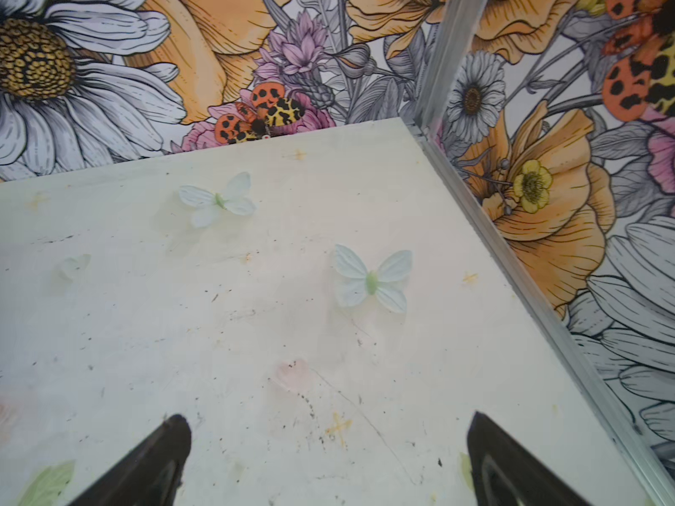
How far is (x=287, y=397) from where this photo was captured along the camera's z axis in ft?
0.89

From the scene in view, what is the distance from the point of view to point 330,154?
18.12 inches

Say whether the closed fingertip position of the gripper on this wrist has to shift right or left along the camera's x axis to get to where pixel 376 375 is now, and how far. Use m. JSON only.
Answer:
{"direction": "right", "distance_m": 0.044}

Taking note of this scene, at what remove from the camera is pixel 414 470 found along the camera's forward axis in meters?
0.25

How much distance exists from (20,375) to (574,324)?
0.63 meters

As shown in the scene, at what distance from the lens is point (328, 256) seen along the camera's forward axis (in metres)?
0.36

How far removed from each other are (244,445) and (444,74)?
0.56m

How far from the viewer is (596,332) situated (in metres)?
0.35

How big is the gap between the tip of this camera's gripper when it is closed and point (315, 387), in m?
0.20

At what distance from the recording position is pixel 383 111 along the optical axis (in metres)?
0.53

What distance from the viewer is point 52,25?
0.31 meters

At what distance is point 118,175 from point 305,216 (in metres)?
0.29

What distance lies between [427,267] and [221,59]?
1.246 ft

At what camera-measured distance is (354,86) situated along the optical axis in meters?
0.48

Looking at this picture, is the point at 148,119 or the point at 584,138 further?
the point at 148,119

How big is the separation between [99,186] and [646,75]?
63.7 centimetres

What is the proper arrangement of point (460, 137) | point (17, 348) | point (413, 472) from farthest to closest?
point (460, 137) → point (17, 348) → point (413, 472)

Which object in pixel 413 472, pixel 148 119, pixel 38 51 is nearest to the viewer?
pixel 413 472

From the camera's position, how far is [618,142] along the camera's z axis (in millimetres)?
302

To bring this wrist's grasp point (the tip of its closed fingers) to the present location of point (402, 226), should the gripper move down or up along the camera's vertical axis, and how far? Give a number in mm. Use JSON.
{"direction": "up", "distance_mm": 87}

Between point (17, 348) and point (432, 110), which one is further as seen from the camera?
point (432, 110)

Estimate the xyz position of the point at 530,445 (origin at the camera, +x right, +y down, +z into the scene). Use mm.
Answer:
(181, 169, 265)

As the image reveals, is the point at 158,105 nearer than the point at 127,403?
No

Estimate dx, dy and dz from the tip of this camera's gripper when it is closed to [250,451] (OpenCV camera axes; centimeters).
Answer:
(-7.4, 11.3, 15.4)

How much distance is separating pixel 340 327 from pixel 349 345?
0.071ft

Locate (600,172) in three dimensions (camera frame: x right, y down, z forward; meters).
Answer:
(0.282, -0.081, 0.319)

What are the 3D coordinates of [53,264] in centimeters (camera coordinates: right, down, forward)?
(-34.4, 1.2, 32.9)
